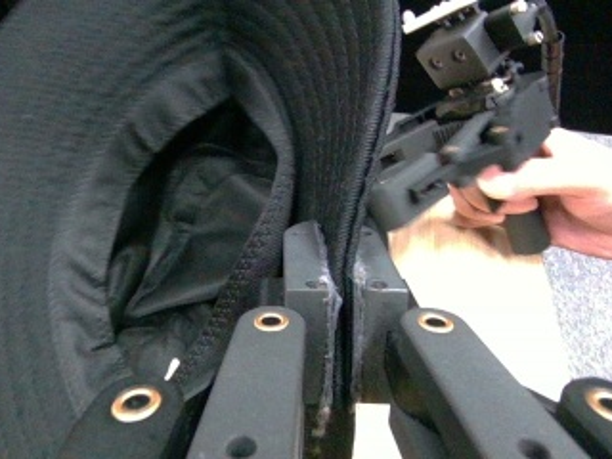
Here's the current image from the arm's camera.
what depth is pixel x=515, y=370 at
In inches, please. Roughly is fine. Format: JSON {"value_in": 10}
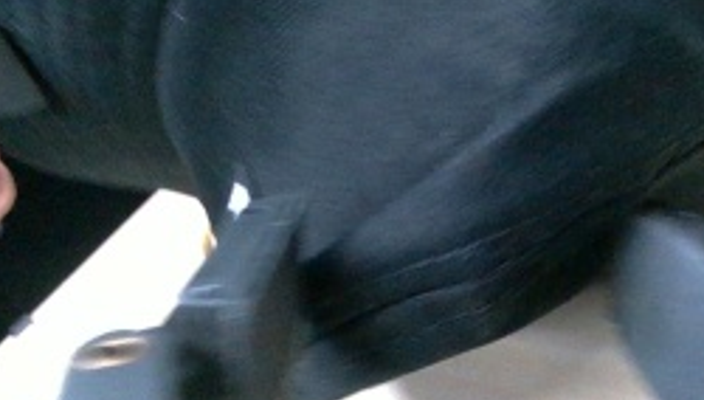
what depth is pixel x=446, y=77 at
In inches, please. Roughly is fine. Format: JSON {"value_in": 4}
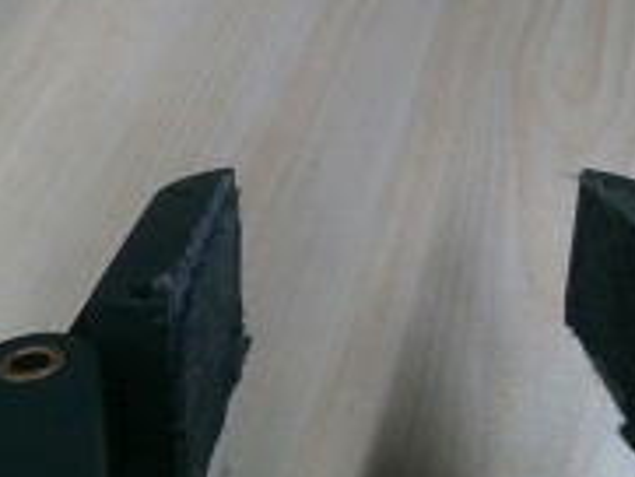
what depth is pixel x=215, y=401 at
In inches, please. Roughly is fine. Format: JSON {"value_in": 3}
